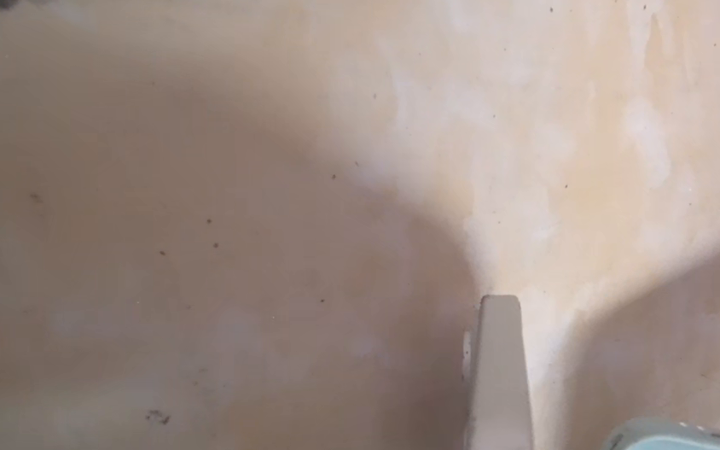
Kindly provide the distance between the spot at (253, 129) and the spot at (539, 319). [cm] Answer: Roughly 7.7 cm in a straight line.
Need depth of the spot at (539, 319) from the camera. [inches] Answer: Around 5.3 in.
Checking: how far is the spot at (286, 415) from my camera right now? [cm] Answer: Depth: 10.8 cm.
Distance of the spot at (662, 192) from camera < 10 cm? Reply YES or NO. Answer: NO
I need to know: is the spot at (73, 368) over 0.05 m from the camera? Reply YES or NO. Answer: YES
